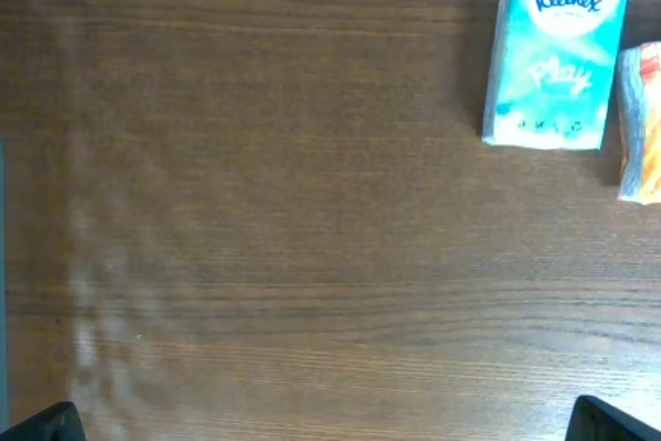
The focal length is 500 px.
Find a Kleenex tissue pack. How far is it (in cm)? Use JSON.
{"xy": [559, 15], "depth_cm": 22.6}
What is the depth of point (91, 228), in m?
0.293
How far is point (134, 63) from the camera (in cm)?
27.3
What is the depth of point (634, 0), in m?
0.247
